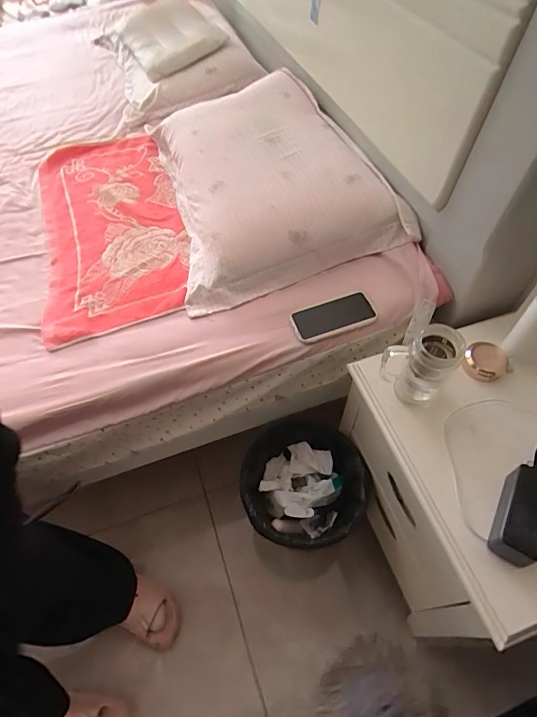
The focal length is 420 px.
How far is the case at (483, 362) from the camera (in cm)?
76.2
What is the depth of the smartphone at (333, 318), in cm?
81.7
